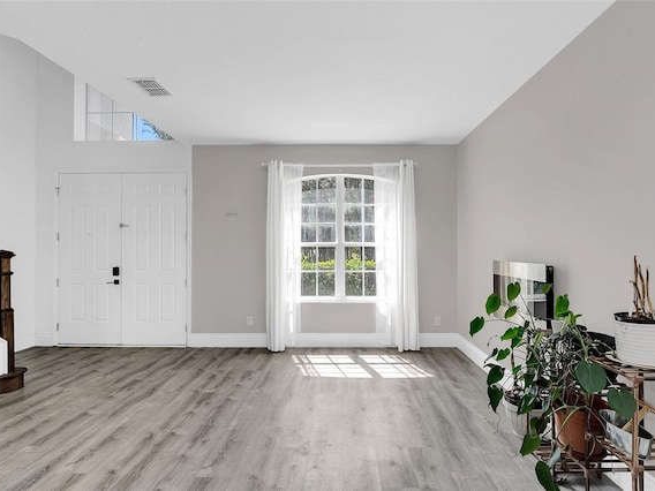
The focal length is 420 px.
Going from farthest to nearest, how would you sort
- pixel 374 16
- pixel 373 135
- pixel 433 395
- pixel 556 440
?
pixel 373 135 > pixel 433 395 > pixel 374 16 > pixel 556 440

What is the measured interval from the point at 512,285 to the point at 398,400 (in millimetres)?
1816

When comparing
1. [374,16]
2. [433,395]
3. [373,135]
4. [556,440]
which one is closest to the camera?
[556,440]

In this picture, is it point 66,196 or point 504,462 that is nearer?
point 504,462

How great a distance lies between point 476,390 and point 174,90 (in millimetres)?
3839

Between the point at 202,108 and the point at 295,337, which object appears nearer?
the point at 202,108

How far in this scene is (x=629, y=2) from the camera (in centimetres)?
219

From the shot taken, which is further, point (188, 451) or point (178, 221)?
point (178, 221)

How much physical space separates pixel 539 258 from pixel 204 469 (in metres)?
2.79

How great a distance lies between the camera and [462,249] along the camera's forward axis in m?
5.23

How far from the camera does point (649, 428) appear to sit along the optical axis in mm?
2102

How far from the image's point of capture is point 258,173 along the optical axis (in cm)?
559

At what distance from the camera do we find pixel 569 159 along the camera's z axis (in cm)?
279

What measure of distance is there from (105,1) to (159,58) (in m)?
0.69

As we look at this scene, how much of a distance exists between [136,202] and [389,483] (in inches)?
192

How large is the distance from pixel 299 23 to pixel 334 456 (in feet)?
8.85

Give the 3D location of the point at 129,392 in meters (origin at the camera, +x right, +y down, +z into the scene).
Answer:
(-1.82, 1.36, 3.89)

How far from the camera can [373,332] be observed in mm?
5540

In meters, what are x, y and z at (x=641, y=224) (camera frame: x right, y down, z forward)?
(1.63, -0.11, 2.11)

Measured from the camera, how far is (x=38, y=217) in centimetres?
579

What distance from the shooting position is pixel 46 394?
3.84m

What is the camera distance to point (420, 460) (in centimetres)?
255

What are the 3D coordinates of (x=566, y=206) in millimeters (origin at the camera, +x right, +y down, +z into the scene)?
(1650, -266, 2818)
